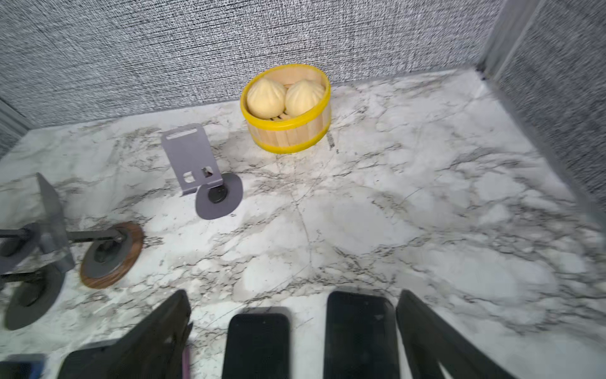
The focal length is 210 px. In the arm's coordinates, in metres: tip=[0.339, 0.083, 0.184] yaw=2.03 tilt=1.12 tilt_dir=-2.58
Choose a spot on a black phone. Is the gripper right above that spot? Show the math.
Black phone: pixel (257, 349)
Where the gripper would land: (327, 335)
Error right in the image: about -0.074 m
Error up in the image: about -0.012 m
Image right, in the arm's axes = (cos(yaw), sin(yaw)) = (cos(2.03), sin(2.03)) = (-0.443, 0.896)
Image up, in the arm's axes = (-sin(yaw), cos(yaw)) = (-0.896, -0.443)
Move = error right * image right + error up * image up = -0.074 * (-0.443, 0.896) + (-0.012) * (-0.896, -0.443) = (0.044, -0.061) m
New position = tip + move = (0.339, 0.083) + (0.044, -0.061) = (0.383, 0.022) m
Distance to move = sqrt(0.044^2 + (-0.061)^2) = 0.075 m
Lined up (within 0.02 m)? 0.075 >= 0.02, so no
